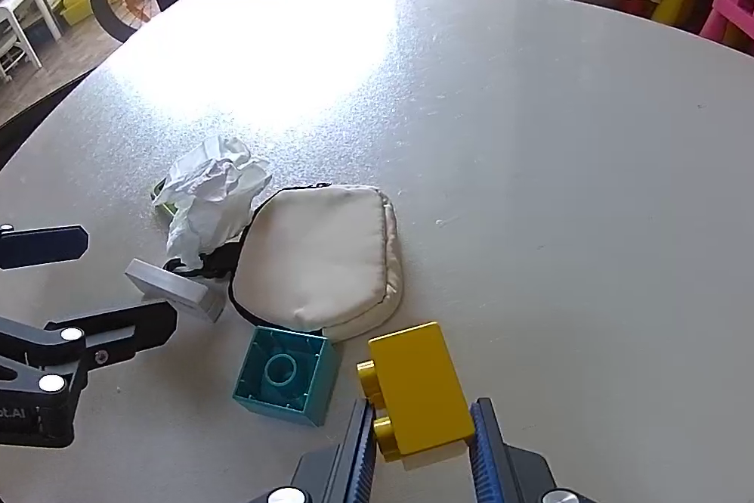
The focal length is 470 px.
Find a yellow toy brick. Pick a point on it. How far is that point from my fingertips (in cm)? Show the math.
Where the fingertips would meet: pixel (423, 427), depth ≈ 12.9 cm
Yellow toy brick: pixel (420, 383), depth ≈ 11.3 cm
Forward = object depth - fingertip depth = 11.3 - 12.9 = -1.6 cm
Right of the fingertips ≈ -0.1 cm
Down from the fingertips ≈ -1.6 cm
Straight-line distance = √(forward² + right² + down²) = √((-1.6)² + (-0.1)² + (-1.6)²) = 2.3 cm
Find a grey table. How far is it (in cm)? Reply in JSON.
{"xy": [570, 149], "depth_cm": 24.6}
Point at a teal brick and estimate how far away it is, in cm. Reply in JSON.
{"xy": [286, 373], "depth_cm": 17.5}
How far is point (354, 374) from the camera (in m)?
0.189
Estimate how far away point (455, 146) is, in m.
0.252
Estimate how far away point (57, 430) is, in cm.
10.1
